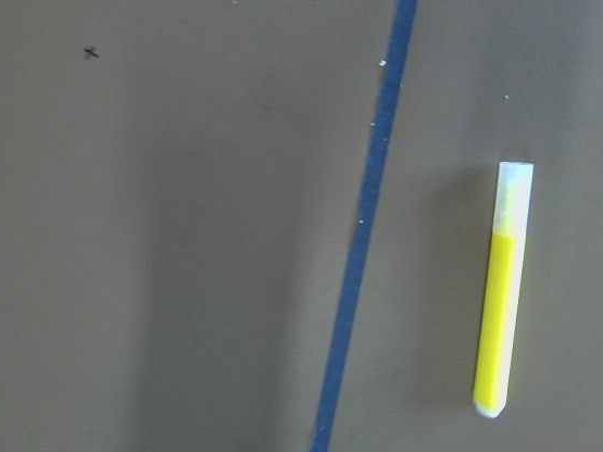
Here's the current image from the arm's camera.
Prompt: Measure the yellow pen @ column 501, row 290 for me, longest side.
A: 20.9 centimeters
B: 13.3 centimeters
Response: B

Prompt: What's the actual width across the yellow pen @ column 501, row 290 in cm?
Response: 1.7 centimeters

